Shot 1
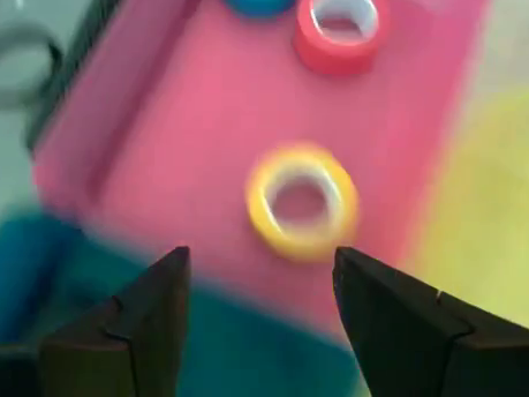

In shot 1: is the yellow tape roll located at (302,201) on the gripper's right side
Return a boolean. true
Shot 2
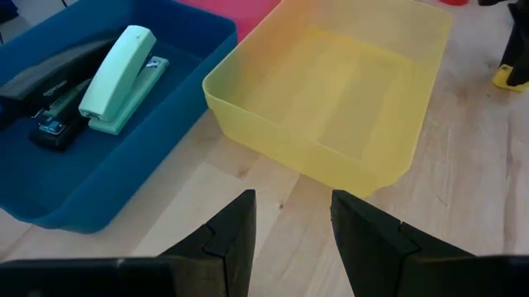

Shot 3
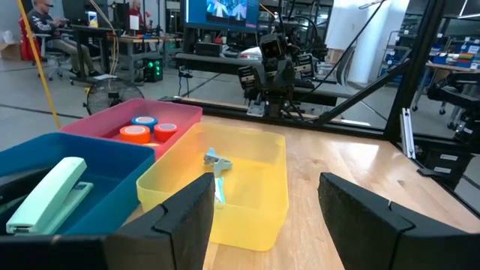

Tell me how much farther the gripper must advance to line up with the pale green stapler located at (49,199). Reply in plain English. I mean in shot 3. The approach-axis offset between the TCP and the pale green stapler located at (49,199) is 139 mm.
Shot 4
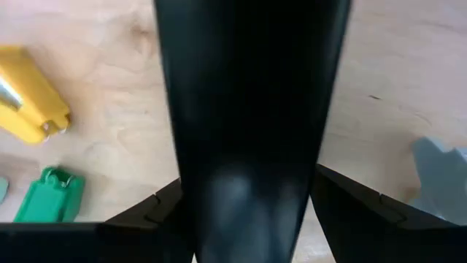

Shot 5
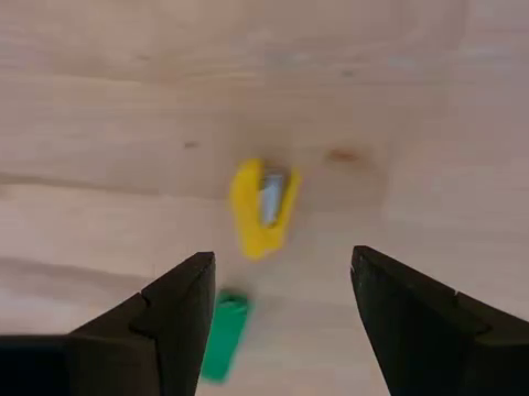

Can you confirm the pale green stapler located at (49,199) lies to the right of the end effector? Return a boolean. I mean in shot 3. false
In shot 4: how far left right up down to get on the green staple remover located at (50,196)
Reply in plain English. The sideways and vertical offset from the gripper's axis to the green staple remover located at (50,196) is 96 mm left and 10 mm down.
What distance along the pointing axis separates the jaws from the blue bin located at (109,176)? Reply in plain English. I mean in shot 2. Projected onto the approach axis, the distance from the fingertips to the blue bin located at (109,176) comes to 86 mm.
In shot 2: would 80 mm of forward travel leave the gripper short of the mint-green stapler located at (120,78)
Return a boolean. true
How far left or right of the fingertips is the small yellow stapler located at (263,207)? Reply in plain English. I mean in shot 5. The lateral shift required before the jaws line up with the small yellow stapler located at (263,207) is 4 mm left.
